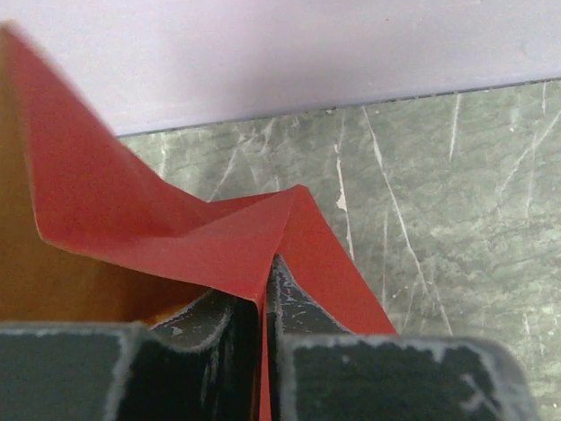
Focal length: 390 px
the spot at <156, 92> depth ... 362 mm
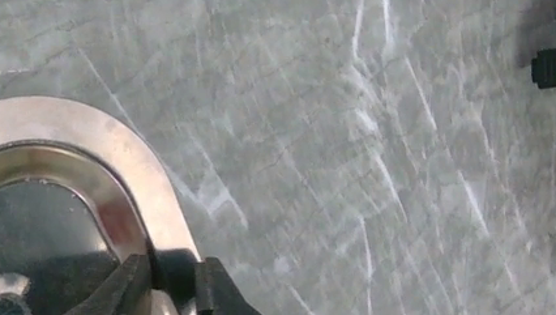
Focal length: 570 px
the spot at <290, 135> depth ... 176 mm
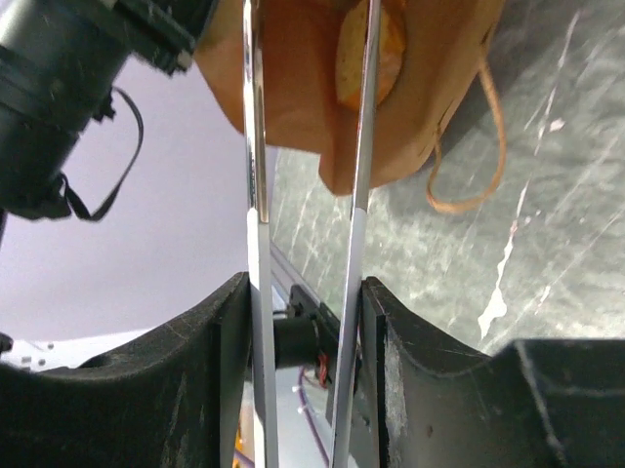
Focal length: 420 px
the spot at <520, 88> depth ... 272 mm
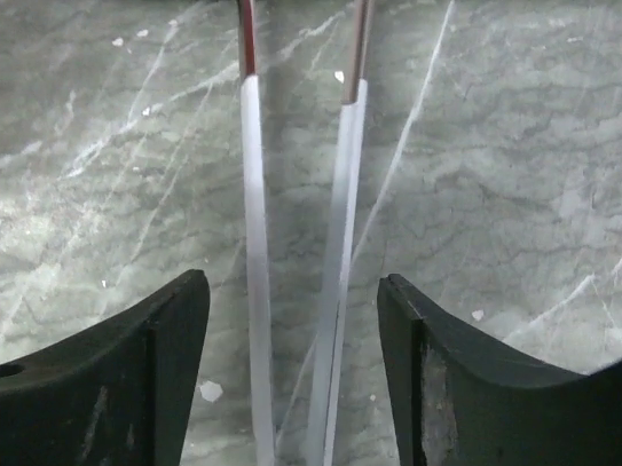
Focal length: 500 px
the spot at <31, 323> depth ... 175 mm
